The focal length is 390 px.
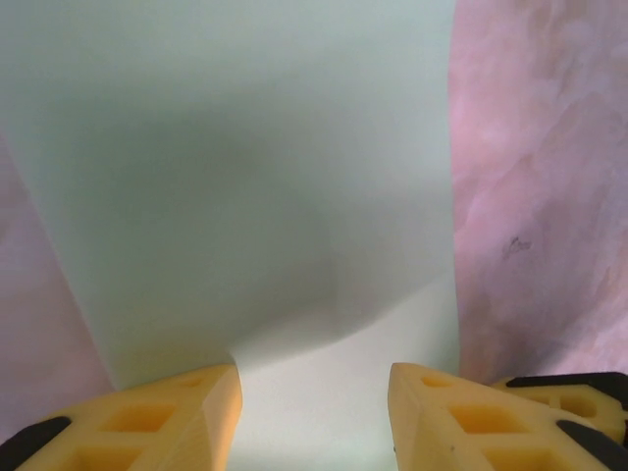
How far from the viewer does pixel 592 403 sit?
4.17 inches

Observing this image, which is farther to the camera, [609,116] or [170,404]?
[609,116]

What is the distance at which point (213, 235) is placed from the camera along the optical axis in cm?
8.0

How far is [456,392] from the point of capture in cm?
7.3

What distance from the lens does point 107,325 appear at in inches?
2.98

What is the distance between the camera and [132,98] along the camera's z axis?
2.58 inches

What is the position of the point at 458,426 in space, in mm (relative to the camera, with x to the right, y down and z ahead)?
(24, 30, 62)

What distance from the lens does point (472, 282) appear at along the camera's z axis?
0.125 m

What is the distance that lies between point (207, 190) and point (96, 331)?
3.5 centimetres

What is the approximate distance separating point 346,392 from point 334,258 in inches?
1.76

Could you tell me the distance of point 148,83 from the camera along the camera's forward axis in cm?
6.6

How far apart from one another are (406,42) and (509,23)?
0.112 ft

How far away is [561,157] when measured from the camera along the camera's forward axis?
12.6cm

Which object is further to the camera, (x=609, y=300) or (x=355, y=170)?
(x=609, y=300)

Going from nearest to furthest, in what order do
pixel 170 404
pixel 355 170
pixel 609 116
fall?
pixel 170 404 → pixel 355 170 → pixel 609 116

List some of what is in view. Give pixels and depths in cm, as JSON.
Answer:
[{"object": "table strip", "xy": [540, 196], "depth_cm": 12.8}]

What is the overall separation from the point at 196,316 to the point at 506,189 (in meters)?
0.098

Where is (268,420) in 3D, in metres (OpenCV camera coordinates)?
(-0.011, 0.049, 0.103)
